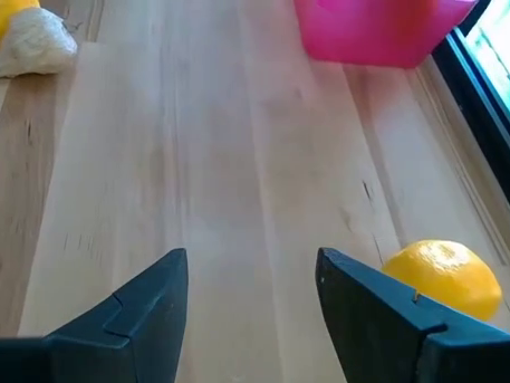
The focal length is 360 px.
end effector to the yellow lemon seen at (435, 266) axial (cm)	5.9
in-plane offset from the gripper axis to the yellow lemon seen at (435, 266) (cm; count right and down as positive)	+9.2, +3.6
